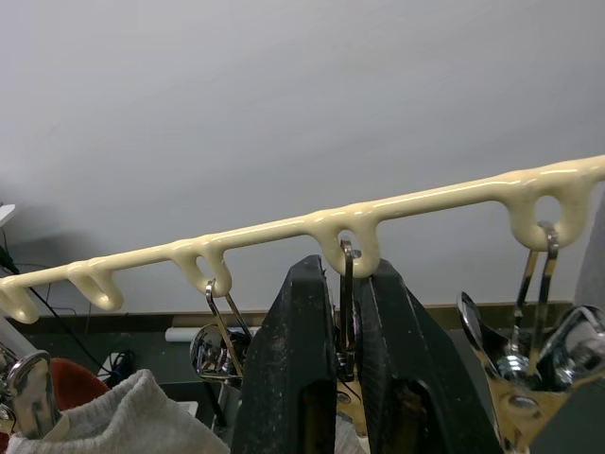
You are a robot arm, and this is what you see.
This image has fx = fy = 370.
Judging from the image, how far is pixel <375, 288> from pixel <467, 185>? (in cm) Just the number. 3.2
Judging from the image, how far is pixel <302, 320> from pixel <42, 275>? (in cm) Just the number. 10.1
Judging from the image, how far is pixel <337, 251> from pixel <387, 355>? (in cm) Just the number. 3.1
What distance separates pixel <302, 320> from the camera? (in cm) Just the number. 7.0
Need to know how much deeper pixel <337, 251> is than pixel <420, 340>. (in cm) Just the number. 2.3
